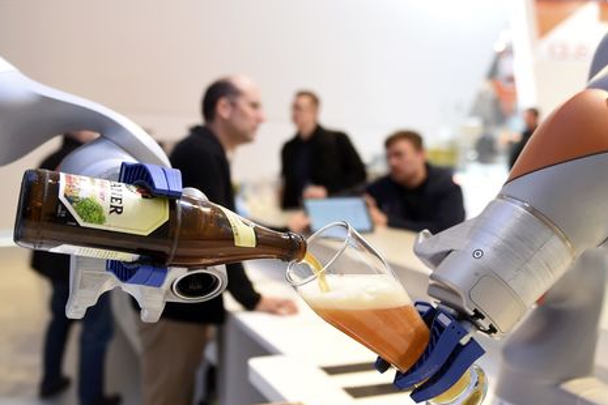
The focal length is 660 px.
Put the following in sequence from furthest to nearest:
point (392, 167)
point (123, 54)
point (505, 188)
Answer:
point (123, 54) → point (392, 167) → point (505, 188)

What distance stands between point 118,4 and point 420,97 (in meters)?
3.23

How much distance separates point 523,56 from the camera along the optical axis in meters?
3.39

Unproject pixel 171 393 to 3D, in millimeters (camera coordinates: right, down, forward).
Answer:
(-402, 583, 1985)

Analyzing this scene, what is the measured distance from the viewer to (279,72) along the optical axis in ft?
19.3

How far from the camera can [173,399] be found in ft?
6.54

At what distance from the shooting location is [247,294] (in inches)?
77.0

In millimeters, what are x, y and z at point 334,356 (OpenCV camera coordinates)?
(76, 396, 1711)

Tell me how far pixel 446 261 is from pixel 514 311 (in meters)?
0.09

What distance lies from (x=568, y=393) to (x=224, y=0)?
15.3 ft

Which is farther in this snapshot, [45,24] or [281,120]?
[281,120]

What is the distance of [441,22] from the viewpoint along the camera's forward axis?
20.1 feet

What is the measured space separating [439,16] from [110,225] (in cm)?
586

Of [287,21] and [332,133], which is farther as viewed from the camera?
[287,21]

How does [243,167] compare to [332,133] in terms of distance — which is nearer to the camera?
[332,133]

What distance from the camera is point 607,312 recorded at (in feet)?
5.28

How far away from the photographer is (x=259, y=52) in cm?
571

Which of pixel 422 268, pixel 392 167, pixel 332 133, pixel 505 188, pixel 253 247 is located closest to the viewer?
pixel 253 247

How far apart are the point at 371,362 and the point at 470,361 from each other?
100 centimetres

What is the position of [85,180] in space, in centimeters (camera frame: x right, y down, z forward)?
(-18, -2, 55)

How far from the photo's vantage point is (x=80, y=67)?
169 inches

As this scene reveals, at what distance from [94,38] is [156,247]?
442 cm

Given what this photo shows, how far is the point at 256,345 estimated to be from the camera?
210cm
